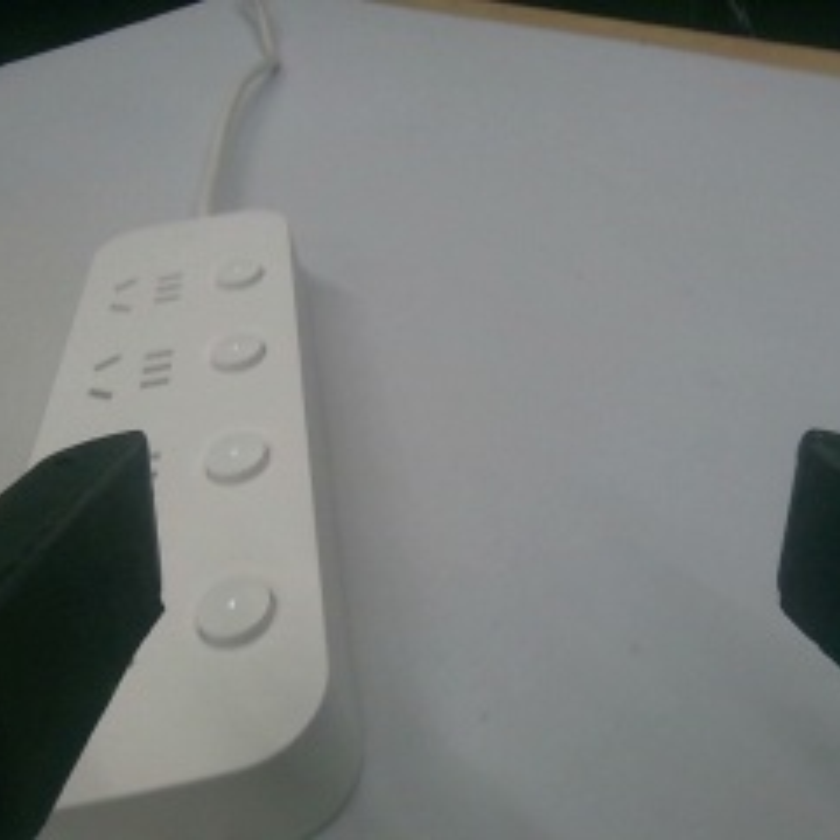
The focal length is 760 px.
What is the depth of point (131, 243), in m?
0.260
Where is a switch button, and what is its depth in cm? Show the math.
Position in the image: (232, 610)
Edge pixels: (197, 612), (271, 612)
Size in the image = 271 - 197 = 74 px
Real size: about 1.4 cm
Depth = focal length * real size / size in the image = 760 * 1.4 / 74 = 14.4 cm
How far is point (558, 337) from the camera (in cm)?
24.6
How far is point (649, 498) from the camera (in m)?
0.193
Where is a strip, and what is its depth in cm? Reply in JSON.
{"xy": [190, 509], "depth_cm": 16.3}
